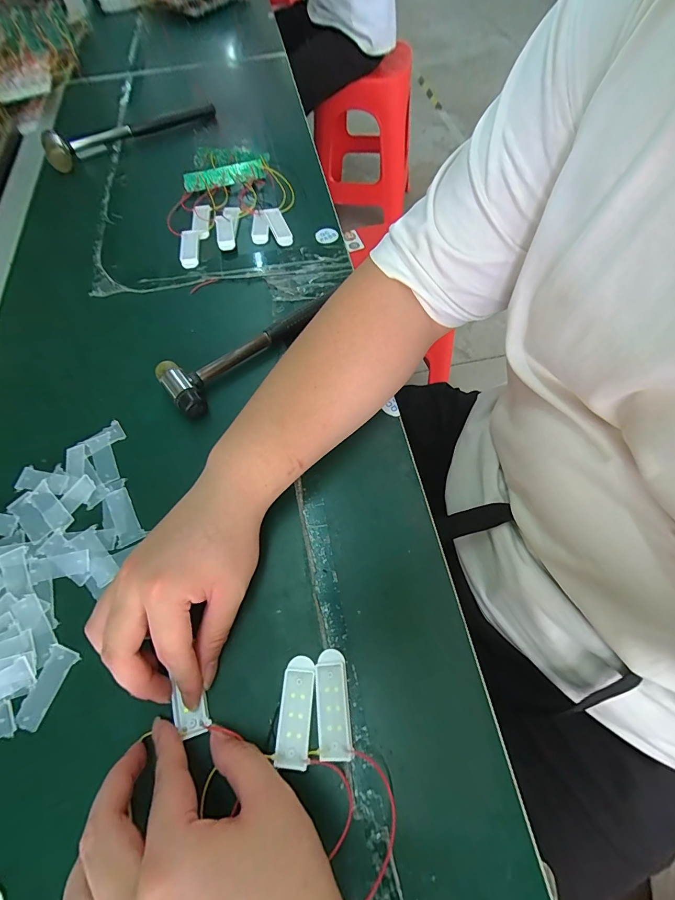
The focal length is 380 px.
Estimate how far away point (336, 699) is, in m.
0.236
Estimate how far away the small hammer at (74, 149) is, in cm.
56.3
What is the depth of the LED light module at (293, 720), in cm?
24.0
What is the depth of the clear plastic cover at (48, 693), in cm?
25.1
